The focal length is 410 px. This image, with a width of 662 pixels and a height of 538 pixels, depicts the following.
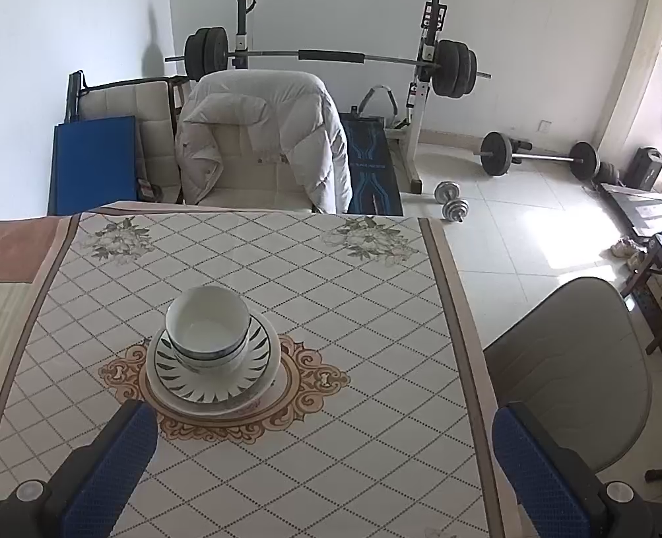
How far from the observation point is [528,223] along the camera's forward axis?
2120 mm

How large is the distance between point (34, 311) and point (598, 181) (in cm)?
321.4

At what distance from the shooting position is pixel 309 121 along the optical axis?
123.0 centimetres

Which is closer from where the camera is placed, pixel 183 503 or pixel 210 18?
pixel 183 503

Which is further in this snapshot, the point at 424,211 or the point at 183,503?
the point at 424,211

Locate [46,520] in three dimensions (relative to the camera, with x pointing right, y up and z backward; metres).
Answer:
(-0.065, -0.057, -0.063)

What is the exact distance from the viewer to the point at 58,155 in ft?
3.705

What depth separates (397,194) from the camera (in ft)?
6.323

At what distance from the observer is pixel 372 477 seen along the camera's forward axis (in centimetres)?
50.9

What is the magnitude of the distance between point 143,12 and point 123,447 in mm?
2220

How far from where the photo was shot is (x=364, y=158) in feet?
6.764

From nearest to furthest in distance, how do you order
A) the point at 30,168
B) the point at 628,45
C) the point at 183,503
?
the point at 183,503 → the point at 30,168 → the point at 628,45

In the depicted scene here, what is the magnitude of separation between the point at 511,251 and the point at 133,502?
1.959 metres

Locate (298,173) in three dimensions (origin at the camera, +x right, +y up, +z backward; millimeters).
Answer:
(-106, 318, -1323)

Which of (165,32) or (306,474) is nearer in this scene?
(306,474)

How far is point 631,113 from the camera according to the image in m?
2.224

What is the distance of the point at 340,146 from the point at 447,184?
0.979m

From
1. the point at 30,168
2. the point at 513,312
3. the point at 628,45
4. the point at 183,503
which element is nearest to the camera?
the point at 183,503

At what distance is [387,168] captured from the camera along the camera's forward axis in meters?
2.019

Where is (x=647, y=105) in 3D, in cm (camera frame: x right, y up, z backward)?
(235.1, 124.1, -215.7)

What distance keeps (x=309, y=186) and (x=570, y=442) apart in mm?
1074

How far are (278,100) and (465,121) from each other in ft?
5.771

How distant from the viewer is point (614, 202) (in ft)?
7.604
